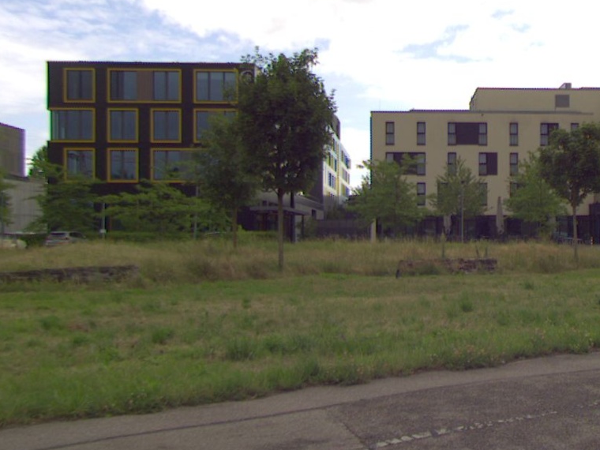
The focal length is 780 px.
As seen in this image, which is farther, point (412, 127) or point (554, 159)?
point (412, 127)

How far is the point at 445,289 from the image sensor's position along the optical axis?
704 inches

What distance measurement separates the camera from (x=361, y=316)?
12.5 meters

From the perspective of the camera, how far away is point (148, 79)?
72.7 metres

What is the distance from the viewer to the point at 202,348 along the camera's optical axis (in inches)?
366

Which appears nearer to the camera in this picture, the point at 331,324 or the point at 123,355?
the point at 123,355

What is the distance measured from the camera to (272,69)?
2362 cm

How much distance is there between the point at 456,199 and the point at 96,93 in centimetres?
3295

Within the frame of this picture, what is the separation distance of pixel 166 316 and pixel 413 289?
6867mm

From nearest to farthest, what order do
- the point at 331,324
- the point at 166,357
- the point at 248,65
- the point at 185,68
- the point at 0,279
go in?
the point at 166,357, the point at 331,324, the point at 0,279, the point at 248,65, the point at 185,68

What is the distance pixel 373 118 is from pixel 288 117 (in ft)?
192

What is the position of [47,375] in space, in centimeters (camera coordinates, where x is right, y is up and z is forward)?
(-223, -131, 761)

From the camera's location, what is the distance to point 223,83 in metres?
22.6

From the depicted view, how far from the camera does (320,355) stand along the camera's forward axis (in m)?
7.95

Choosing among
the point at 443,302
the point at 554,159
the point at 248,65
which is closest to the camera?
the point at 443,302

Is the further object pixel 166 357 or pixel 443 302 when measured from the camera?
pixel 443 302

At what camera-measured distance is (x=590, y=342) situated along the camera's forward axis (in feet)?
28.9

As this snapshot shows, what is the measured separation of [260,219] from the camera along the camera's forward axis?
249 ft

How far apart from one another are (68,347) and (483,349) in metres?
4.98

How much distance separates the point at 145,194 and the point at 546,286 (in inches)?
1512

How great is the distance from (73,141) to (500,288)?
61.0 m

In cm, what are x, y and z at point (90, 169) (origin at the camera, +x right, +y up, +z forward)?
(-1785, 465, 7309)

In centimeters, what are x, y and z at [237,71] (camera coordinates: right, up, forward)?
(-172, 427, 2341)
